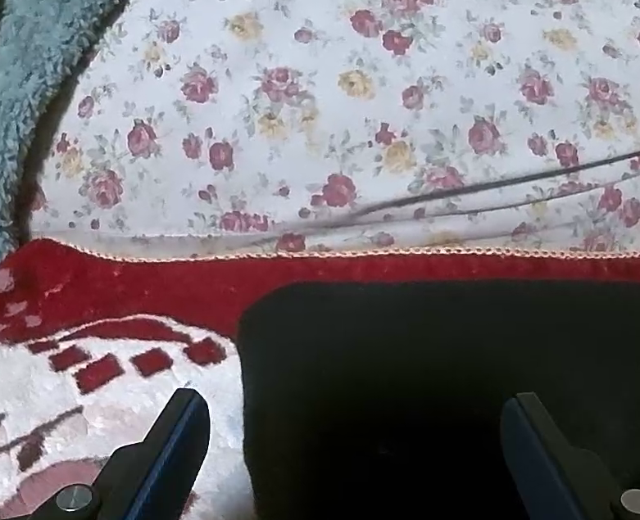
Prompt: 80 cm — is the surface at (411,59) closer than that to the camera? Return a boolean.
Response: True

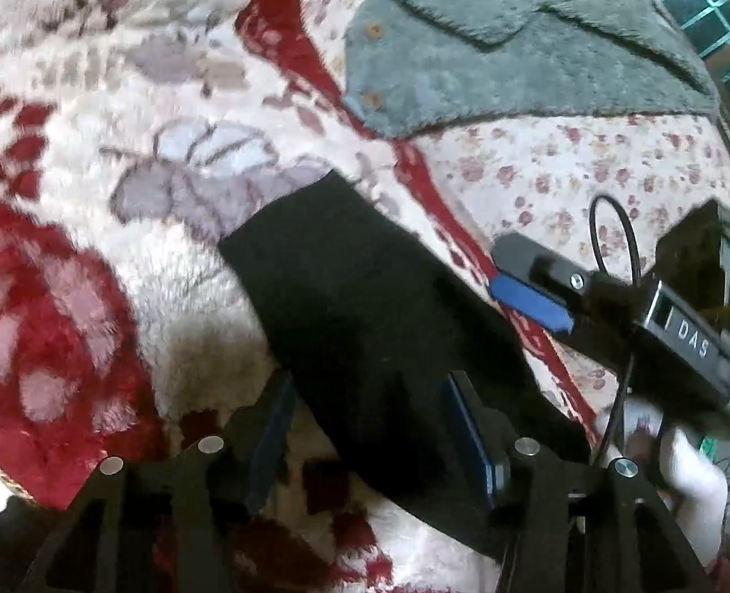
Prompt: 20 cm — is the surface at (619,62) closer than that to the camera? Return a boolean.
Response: False

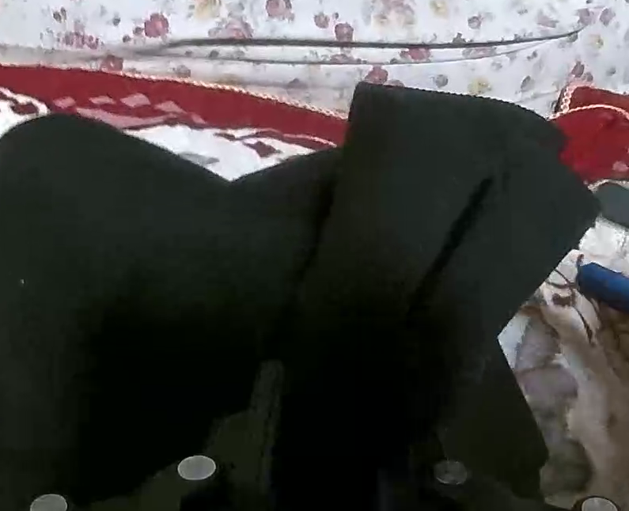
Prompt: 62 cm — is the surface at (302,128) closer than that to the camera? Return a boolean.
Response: True

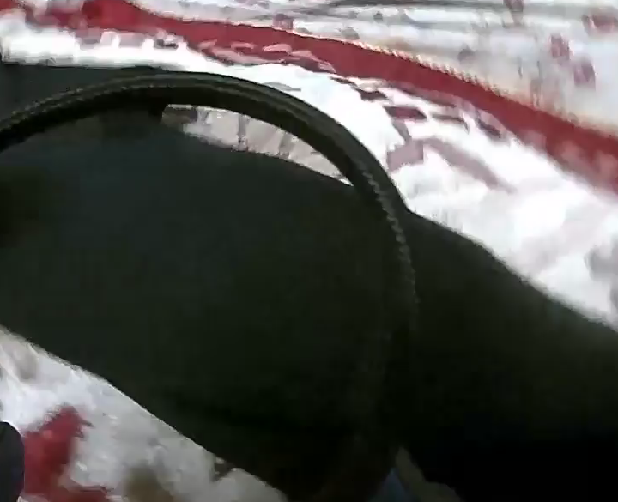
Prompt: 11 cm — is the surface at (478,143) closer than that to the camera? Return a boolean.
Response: False

